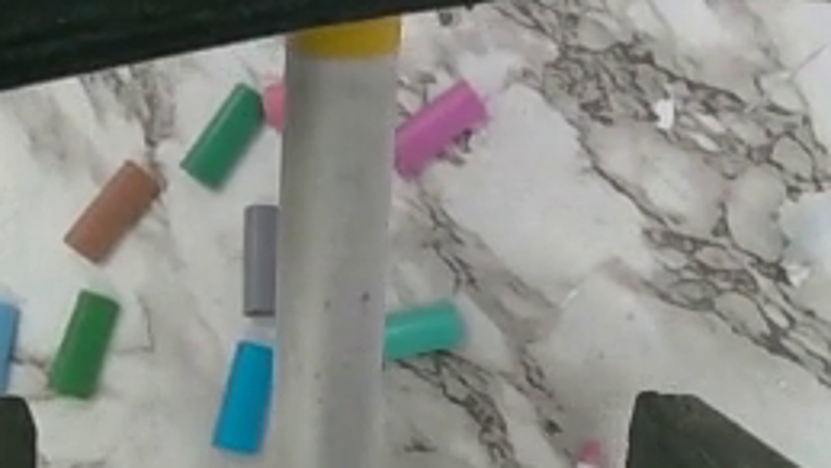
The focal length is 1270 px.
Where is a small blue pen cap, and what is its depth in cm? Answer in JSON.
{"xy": [245, 402], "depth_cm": 34.9}
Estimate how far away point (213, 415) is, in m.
0.357
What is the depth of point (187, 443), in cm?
35.7
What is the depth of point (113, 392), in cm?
36.5
